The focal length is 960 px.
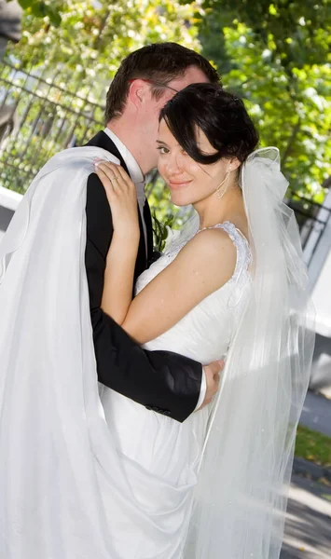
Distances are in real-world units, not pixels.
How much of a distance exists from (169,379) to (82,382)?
0.28 meters

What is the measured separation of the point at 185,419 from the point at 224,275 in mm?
498

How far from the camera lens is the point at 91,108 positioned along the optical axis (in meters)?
11.8

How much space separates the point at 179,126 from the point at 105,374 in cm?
83

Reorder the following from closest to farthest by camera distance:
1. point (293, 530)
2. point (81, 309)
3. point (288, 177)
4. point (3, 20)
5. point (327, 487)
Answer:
point (81, 309) → point (293, 530) → point (327, 487) → point (3, 20) → point (288, 177)

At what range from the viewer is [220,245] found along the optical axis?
3041 millimetres

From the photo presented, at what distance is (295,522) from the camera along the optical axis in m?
6.94

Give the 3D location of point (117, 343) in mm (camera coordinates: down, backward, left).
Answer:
(199, -2994, 151)

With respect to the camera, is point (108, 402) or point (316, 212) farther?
point (316, 212)

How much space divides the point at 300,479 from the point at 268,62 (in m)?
8.57

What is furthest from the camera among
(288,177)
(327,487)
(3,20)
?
(288,177)

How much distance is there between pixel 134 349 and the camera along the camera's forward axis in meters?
2.98

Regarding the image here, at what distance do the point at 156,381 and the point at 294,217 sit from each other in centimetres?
84

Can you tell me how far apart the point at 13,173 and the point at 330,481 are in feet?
18.4

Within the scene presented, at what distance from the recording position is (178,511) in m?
3.19

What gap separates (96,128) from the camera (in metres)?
11.8

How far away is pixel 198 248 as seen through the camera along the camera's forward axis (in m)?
3.03

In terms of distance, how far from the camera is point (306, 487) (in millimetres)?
8094

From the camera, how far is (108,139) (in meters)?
3.35

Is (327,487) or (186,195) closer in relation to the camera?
(186,195)

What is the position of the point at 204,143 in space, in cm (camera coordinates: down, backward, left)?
(-44, -312, -13)

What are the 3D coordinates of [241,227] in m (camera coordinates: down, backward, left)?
(-0.17, -3.20, -0.26)

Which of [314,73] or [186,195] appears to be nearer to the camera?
[186,195]
